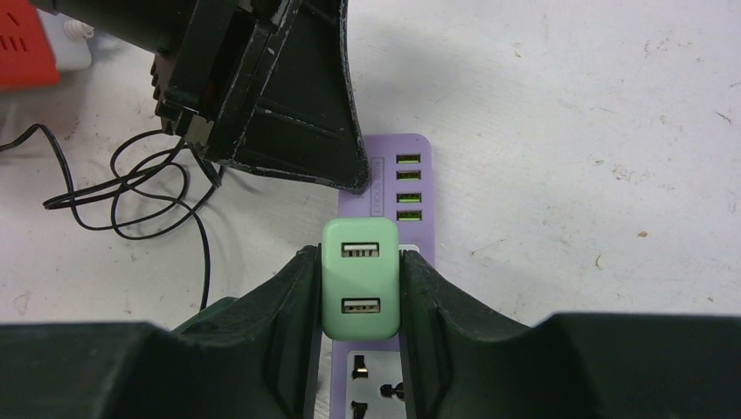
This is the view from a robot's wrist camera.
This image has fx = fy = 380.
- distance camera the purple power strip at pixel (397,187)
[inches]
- It's roughly 7.7 inches from the lens.
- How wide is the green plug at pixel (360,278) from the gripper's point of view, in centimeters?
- Around 2.5 centimeters, I'd say.
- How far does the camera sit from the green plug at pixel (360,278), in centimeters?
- Depth: 12.1 centimeters.
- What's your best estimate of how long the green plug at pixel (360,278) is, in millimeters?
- Approximately 39 millimeters.
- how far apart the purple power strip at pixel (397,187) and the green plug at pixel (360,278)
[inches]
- The distance is about 3.3 inches.
